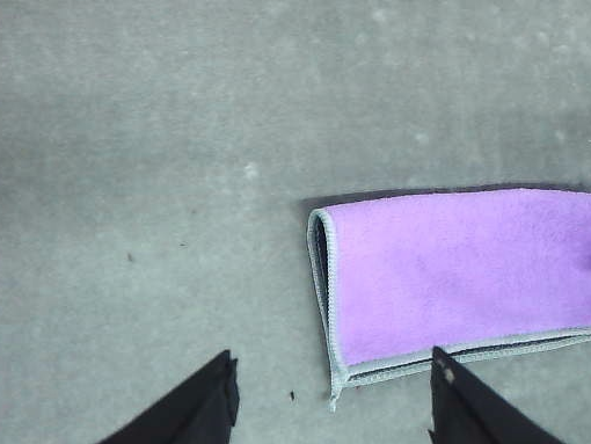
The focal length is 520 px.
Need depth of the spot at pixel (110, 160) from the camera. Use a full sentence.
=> Looking through the camera, the spot at pixel (110, 160) is about 30.4 cm away.
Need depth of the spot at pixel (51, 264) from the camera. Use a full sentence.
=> Looking through the camera, the spot at pixel (51, 264) is about 28.8 cm away.
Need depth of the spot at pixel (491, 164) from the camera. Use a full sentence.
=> Looking through the camera, the spot at pixel (491, 164) is about 38.8 cm away.
